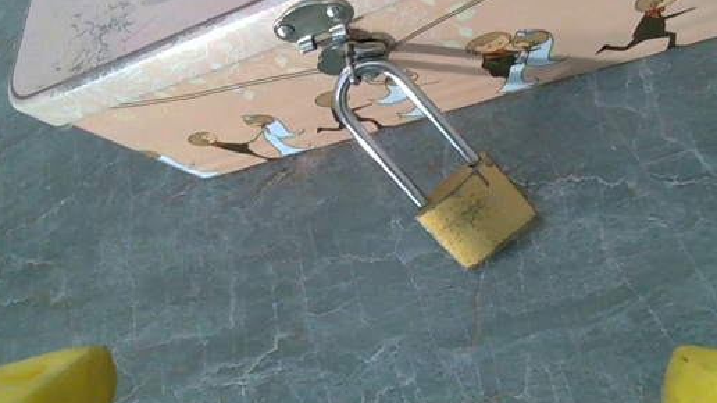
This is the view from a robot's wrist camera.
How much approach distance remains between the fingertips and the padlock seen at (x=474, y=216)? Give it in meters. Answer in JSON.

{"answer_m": 0.076}

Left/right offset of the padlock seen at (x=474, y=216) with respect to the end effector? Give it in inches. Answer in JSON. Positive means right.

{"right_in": 1.0}

